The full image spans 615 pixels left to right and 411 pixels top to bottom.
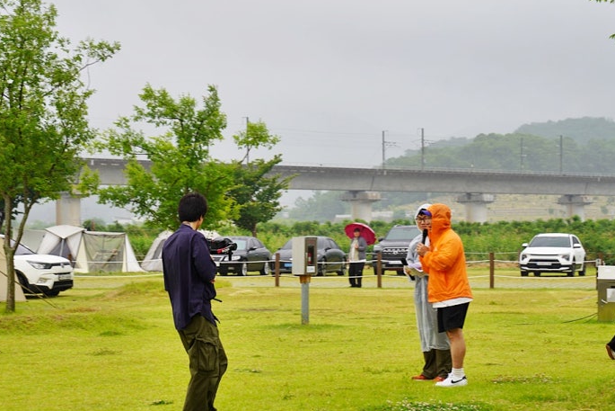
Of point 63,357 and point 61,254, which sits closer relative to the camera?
point 63,357

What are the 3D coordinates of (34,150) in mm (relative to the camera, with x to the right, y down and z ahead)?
(-5159, -1034, 19111)

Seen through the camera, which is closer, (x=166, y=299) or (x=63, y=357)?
(x=63, y=357)

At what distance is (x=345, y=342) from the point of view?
48.6 feet

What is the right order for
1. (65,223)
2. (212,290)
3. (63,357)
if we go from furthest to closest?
(65,223)
(63,357)
(212,290)

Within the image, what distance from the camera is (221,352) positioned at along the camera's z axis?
7.90m

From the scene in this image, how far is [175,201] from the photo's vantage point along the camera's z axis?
3183cm

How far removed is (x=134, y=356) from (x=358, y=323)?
559cm

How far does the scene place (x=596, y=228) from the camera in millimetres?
61960

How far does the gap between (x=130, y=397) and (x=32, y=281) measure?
1632 centimetres

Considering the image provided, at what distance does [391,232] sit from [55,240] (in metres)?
13.8

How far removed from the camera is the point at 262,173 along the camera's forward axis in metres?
56.2

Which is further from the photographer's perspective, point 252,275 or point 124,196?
point 252,275

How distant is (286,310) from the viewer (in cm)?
2103

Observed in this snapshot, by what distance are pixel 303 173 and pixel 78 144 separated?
52.9m

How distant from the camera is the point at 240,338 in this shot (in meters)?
15.7

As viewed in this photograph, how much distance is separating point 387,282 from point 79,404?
24.7 metres

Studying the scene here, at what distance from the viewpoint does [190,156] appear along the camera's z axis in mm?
32442

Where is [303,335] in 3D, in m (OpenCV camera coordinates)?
(-0.07, 2.04, 15.78)

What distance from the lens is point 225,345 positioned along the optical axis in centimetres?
1465

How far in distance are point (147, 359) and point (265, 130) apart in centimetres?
2716

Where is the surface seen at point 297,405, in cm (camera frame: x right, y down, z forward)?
(-9, 181, 916)

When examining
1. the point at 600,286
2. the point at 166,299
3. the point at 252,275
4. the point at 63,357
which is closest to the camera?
the point at 63,357
